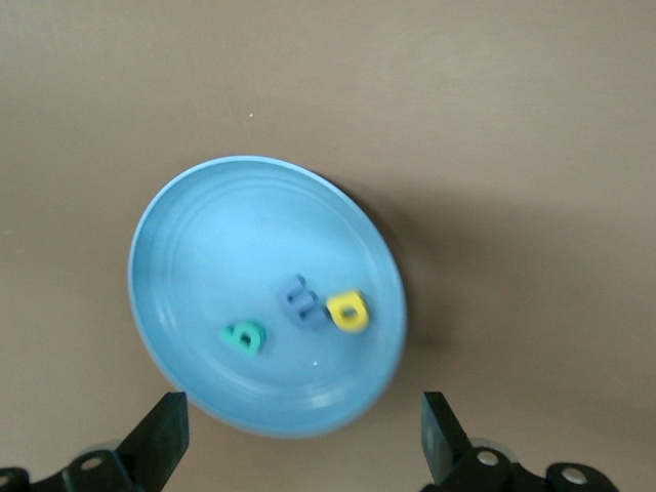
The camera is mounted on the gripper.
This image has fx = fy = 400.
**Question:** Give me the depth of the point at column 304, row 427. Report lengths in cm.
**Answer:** Roughly 28.1 cm from the viewpoint.

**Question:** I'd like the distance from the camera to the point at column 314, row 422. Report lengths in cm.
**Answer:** Roughly 28.0 cm from the viewpoint.

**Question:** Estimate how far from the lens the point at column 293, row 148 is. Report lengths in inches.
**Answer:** The camera is 10.2 in from the point at column 293, row 148.

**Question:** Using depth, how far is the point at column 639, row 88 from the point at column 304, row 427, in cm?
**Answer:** Around 28.7 cm, point to point.

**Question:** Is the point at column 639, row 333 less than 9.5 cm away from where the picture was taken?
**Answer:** No.

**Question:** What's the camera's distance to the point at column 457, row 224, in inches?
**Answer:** It's 9.7 in away.

